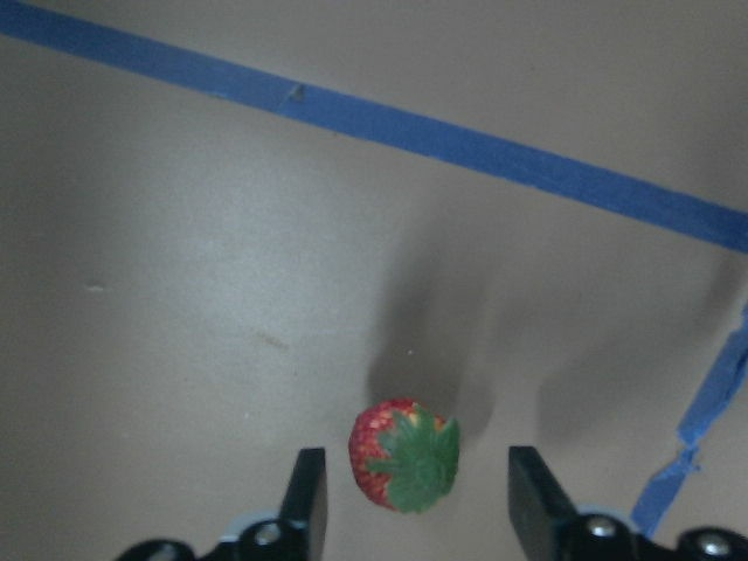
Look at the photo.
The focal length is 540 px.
Prompt: Estimate the straight-line distance from the gripper tips to the strawberry. (in centimetres) Answer in a sentence.
Response: The gap is 2.1 cm.

